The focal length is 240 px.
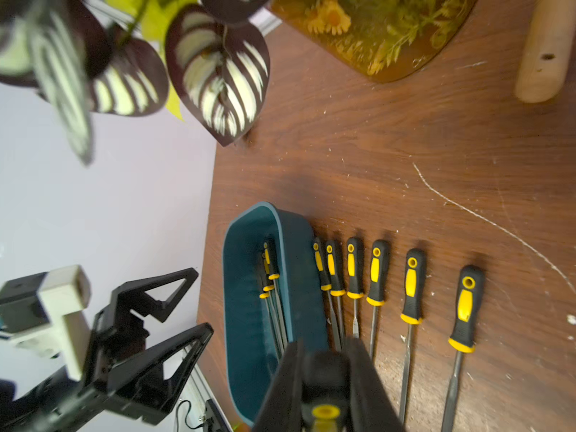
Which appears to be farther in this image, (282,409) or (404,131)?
(404,131)

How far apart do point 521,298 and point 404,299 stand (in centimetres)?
8.7

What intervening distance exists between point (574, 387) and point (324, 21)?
287 millimetres

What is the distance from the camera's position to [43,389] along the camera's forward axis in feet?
0.789

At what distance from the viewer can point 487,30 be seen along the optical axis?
0.603ft

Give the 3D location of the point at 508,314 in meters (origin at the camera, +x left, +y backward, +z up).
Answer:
(-0.161, -0.160, -0.067)

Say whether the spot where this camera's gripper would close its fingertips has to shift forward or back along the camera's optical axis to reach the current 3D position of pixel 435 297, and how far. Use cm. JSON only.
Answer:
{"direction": "forward", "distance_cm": 10.7}

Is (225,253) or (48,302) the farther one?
(225,253)

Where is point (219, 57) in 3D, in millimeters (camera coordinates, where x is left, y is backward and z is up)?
(39, -145, 85)

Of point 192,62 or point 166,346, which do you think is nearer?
point 192,62

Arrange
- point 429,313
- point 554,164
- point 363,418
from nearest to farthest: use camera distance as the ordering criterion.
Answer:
point 363,418 < point 554,164 < point 429,313

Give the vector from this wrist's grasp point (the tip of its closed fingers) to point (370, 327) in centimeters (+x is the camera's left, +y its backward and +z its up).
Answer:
(-7.3, -15.4, -5.8)

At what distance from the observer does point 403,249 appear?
226mm

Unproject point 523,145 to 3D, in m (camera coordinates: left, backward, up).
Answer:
(-0.172, -0.161, 0.048)

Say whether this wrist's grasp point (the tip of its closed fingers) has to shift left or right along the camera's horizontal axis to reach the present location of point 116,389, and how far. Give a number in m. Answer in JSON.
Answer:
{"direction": "left", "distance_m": 0.150}

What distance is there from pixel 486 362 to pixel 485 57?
0.741 ft

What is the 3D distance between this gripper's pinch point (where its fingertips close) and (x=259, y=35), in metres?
0.155

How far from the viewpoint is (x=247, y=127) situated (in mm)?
157

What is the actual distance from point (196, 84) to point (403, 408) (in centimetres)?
29.5

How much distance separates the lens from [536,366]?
14.6cm

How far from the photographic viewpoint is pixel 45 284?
0.213m

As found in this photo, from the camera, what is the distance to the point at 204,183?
70.5 cm

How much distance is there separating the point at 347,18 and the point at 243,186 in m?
0.354

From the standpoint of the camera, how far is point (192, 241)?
702 millimetres

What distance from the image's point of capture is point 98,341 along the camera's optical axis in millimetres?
252

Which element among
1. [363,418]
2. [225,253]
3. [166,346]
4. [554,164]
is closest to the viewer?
[363,418]

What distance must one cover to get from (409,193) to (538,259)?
10.5cm
